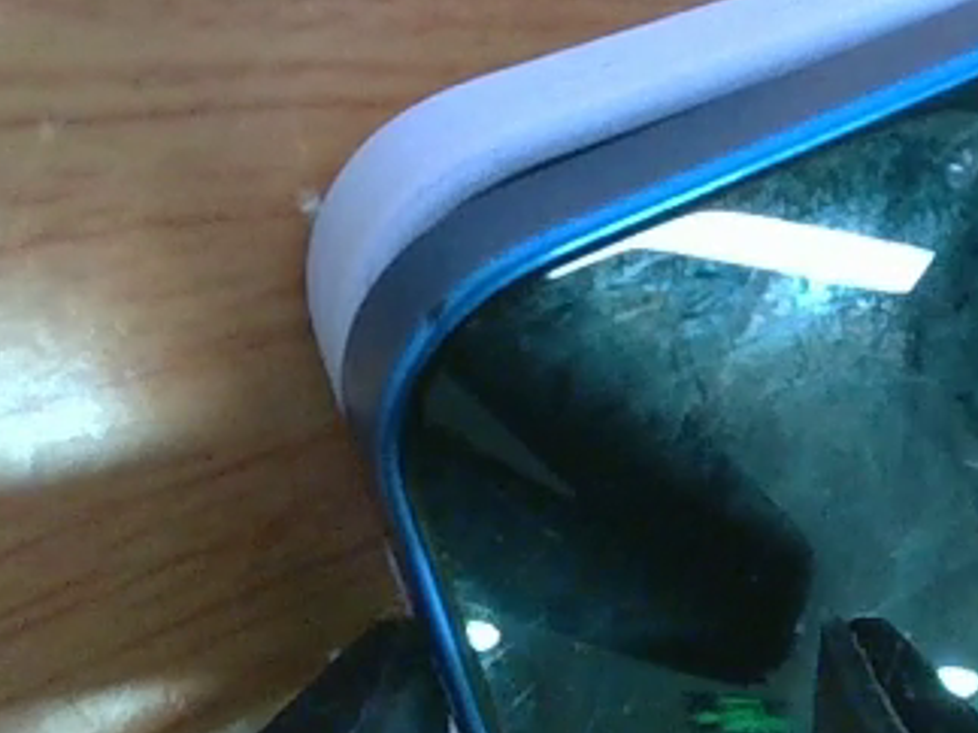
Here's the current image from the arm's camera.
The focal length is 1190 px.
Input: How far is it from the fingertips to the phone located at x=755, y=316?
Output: 3.3 centimeters
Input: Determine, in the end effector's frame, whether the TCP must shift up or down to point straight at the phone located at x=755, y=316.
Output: up
